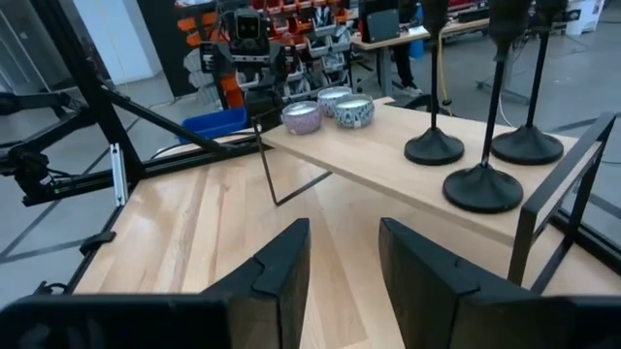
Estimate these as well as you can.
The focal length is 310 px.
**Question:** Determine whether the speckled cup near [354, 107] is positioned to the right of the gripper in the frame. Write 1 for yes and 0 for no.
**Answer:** 1

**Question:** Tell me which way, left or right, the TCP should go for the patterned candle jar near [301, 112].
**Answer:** Left!

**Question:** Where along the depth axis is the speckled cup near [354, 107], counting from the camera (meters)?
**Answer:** Close to 0.461 metres.

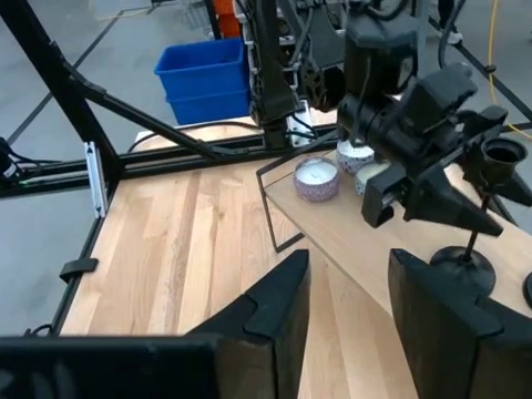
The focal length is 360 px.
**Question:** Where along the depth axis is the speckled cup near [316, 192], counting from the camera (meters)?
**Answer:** Close to 0.470 metres.

